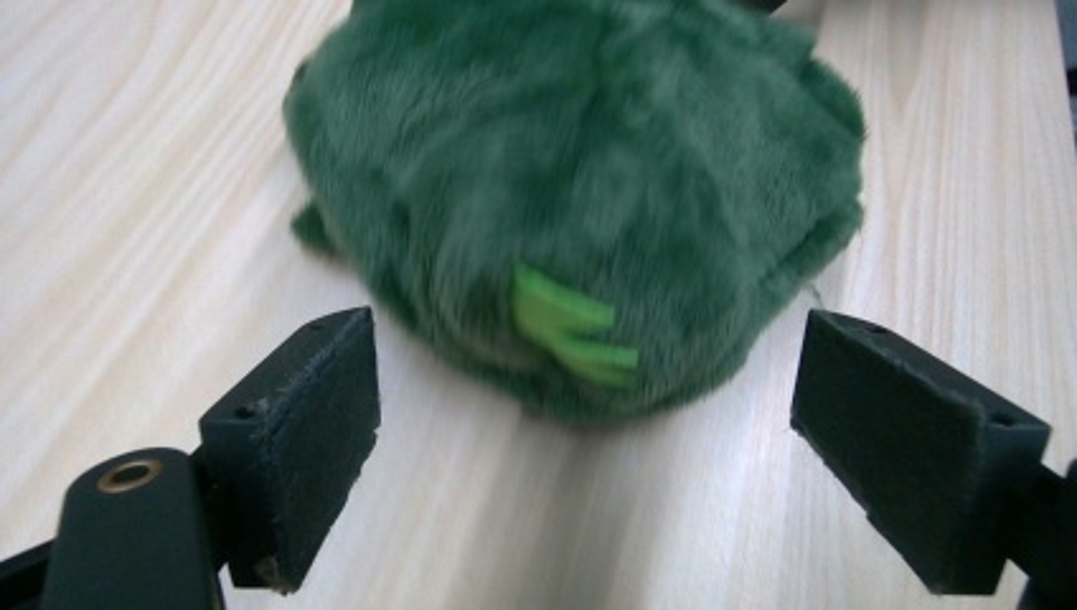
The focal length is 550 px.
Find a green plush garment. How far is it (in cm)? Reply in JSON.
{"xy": [580, 158], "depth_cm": 11.8}
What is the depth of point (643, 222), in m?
0.117
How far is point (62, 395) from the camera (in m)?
0.156
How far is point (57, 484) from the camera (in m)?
0.145
